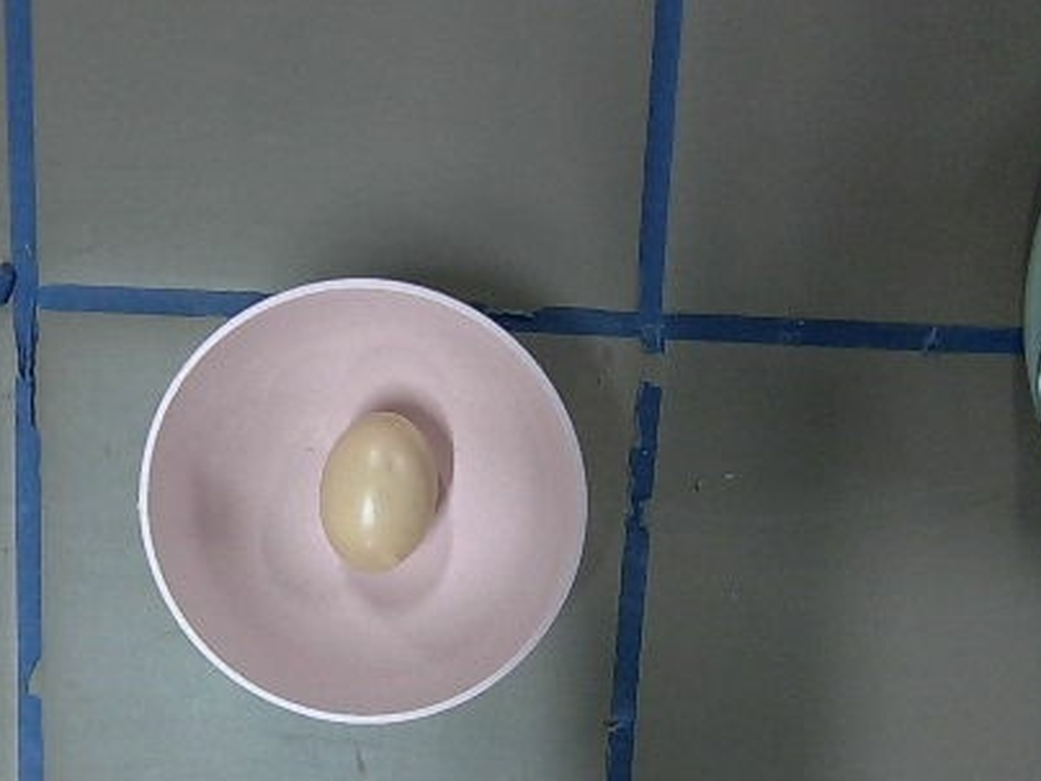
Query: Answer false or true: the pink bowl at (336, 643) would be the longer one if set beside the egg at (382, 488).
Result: true
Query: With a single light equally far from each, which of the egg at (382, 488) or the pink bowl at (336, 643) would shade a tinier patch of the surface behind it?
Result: the egg
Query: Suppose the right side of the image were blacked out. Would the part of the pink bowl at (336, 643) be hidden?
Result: no
